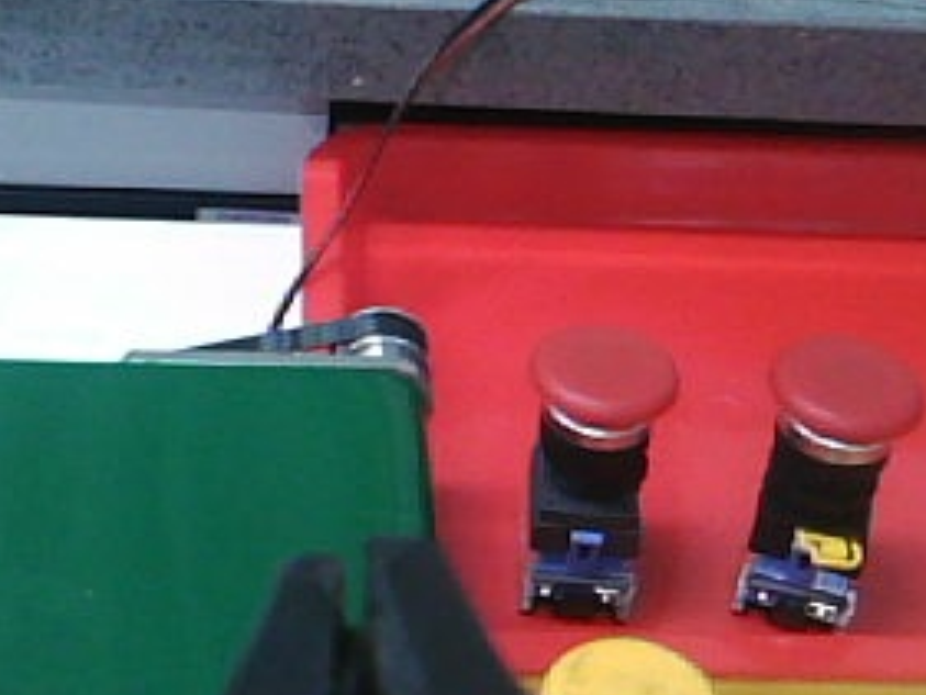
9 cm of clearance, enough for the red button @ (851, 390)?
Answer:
yes
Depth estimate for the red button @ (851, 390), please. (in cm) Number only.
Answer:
41.1
